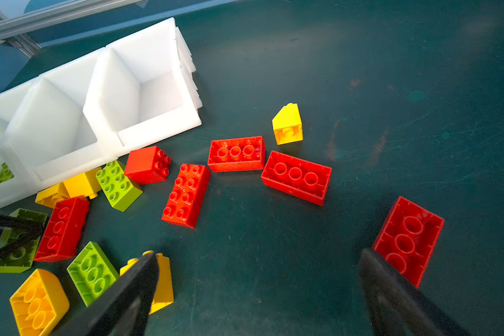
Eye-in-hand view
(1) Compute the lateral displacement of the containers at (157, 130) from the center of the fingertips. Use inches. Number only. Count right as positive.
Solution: -4.7
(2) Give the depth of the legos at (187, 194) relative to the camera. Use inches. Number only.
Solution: 9.1
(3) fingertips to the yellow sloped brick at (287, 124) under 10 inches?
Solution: yes
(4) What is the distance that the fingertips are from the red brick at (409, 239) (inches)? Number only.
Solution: 5.7
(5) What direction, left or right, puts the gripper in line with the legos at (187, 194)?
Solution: left
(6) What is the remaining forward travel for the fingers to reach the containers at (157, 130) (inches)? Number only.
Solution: 7.7
